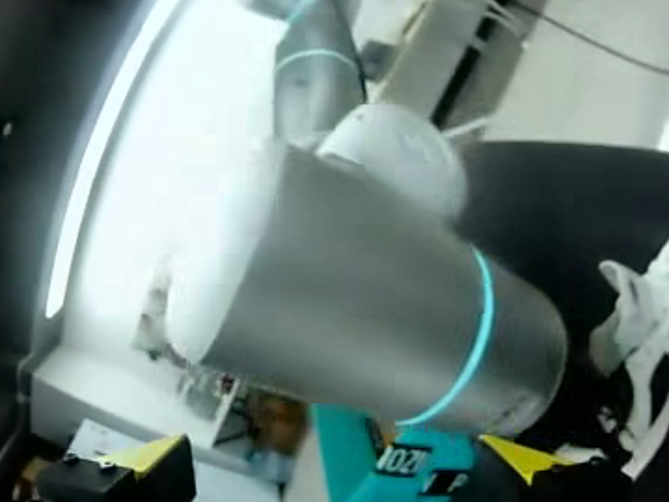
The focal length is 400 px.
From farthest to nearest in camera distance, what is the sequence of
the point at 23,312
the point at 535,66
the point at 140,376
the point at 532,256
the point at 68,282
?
1. the point at 140,376
2. the point at 68,282
3. the point at 23,312
4. the point at 535,66
5. the point at 532,256

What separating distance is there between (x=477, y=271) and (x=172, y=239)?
329.0cm

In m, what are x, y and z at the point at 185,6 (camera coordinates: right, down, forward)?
(-1.205, -2.044, 2.625)

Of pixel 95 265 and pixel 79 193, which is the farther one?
pixel 95 265

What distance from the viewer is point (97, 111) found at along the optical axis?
228.6 cm

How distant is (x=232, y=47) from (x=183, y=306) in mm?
3215

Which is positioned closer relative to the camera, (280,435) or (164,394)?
(280,435)

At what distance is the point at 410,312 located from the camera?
0.458ft

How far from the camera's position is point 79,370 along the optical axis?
3027 millimetres

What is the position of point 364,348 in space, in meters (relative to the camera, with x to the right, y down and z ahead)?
(0.011, 0.034, 0.137)

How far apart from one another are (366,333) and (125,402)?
12.041 ft

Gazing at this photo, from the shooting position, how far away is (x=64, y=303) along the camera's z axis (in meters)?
3.156

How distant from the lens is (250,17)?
272.9 cm

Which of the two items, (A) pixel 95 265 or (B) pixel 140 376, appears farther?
(B) pixel 140 376

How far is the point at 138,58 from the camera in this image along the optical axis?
2372 millimetres

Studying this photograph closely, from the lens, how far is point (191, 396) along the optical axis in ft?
10.999

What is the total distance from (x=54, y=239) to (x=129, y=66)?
1.386 metres

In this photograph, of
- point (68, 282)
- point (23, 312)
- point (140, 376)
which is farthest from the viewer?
point (140, 376)

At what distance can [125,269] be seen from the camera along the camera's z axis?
315.7 cm

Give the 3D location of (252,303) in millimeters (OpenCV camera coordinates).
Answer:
(-26, 16, 122)

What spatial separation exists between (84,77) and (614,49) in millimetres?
3482

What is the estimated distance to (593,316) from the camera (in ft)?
1.365

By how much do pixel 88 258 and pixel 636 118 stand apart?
401.6 cm
